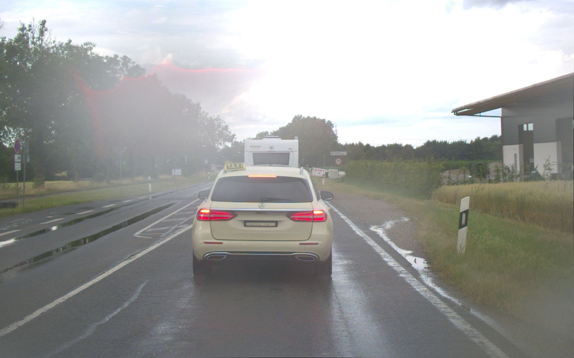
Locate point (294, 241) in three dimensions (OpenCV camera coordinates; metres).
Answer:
(0.12, 0.80, 12.51)

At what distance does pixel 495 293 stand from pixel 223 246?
11.1 ft

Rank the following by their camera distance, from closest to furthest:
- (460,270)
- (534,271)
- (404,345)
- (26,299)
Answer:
(404,345) → (26,299) → (534,271) → (460,270)

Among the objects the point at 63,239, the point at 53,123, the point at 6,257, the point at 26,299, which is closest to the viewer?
the point at 26,299

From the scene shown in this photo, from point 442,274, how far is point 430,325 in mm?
4465

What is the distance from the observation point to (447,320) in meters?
9.78

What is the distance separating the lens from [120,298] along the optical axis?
11.5 meters

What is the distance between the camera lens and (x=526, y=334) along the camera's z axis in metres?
9.00

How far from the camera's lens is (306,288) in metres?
12.5

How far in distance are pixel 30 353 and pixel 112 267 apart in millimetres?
6852

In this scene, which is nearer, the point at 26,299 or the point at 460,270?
the point at 26,299

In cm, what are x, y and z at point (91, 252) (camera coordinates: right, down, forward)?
(-336, 133, 1776)

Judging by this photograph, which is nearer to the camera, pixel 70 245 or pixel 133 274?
pixel 133 274

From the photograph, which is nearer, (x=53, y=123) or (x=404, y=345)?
(x=404, y=345)

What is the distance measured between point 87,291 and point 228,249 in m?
1.75

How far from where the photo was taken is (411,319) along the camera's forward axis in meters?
9.96

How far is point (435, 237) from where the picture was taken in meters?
18.9

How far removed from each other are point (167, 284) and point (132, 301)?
4.81 ft

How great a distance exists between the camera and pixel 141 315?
1024 cm

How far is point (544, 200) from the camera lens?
27720 mm

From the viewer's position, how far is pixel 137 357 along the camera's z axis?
26.3 ft

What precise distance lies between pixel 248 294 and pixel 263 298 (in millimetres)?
220

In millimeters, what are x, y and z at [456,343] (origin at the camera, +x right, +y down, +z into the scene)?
(1437, 1398, 8578)
